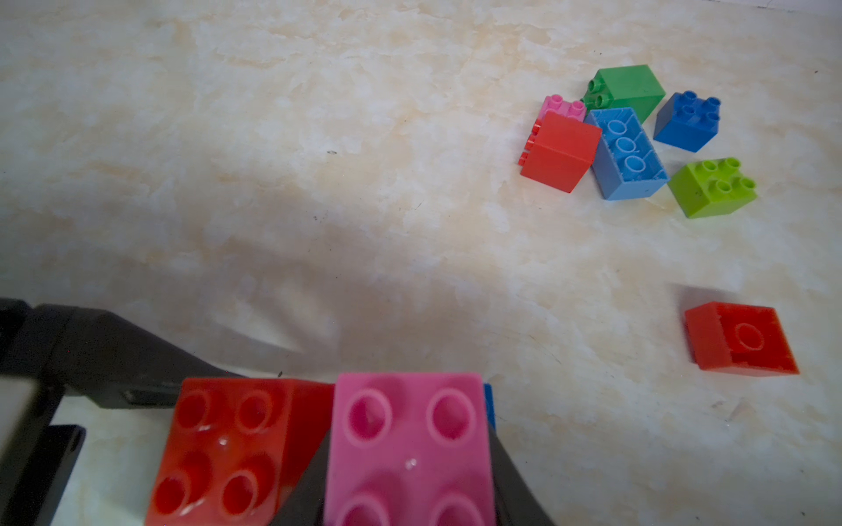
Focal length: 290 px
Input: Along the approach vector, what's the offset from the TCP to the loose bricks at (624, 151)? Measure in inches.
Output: 6.0in
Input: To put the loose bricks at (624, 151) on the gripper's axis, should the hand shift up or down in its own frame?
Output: up
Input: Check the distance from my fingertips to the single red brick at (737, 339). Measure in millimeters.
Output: 182mm
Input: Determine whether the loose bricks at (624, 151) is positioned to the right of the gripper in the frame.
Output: yes
